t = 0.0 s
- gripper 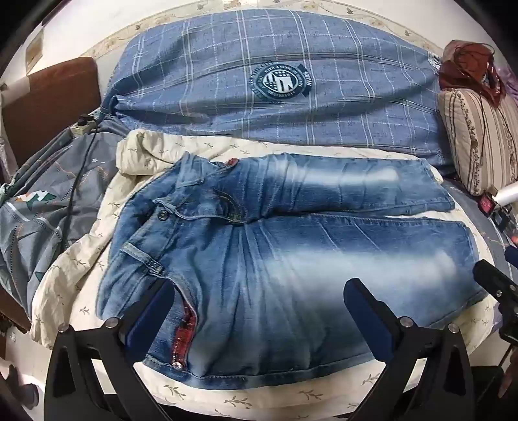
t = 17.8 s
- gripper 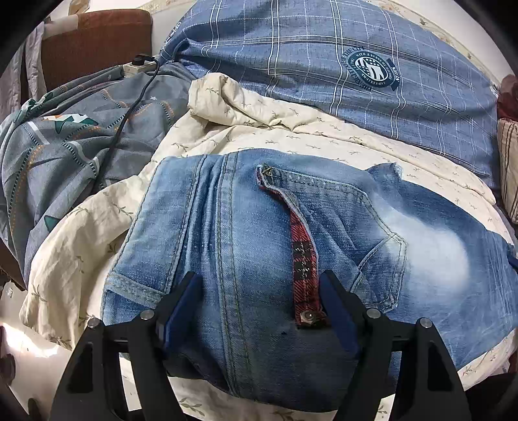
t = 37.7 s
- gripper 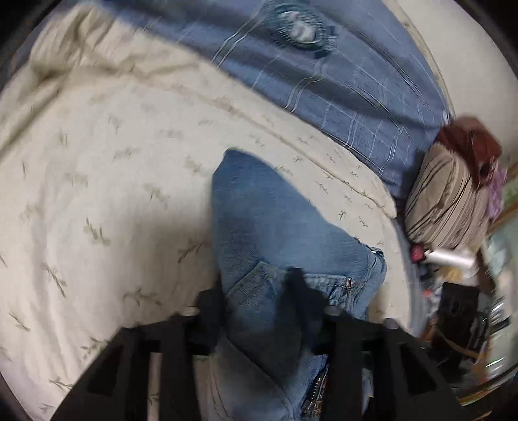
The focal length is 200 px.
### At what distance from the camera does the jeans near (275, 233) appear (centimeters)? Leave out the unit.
12.6

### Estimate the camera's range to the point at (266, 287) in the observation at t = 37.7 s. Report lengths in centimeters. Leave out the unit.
10.9

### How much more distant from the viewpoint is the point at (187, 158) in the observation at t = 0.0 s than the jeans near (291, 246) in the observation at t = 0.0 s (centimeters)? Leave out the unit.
11.4

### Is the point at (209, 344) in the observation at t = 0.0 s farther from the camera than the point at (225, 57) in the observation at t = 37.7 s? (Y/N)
N

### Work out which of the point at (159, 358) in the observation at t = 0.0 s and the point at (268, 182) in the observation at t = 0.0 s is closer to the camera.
point at (159, 358) in the observation at t = 0.0 s

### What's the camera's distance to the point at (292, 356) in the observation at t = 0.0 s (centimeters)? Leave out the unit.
15.2

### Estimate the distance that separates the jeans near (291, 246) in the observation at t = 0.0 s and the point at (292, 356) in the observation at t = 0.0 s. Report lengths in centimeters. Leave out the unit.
12.9

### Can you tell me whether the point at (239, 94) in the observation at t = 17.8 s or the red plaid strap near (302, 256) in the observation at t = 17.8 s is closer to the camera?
red plaid strap near (302, 256) in the observation at t = 17.8 s

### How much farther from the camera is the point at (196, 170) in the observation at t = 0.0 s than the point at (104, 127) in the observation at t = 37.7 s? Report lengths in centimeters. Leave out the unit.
20.2

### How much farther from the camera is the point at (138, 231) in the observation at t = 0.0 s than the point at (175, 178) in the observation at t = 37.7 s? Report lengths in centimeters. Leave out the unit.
5.3

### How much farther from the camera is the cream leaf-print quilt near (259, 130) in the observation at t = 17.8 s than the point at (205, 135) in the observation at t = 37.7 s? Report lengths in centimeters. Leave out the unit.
13.3

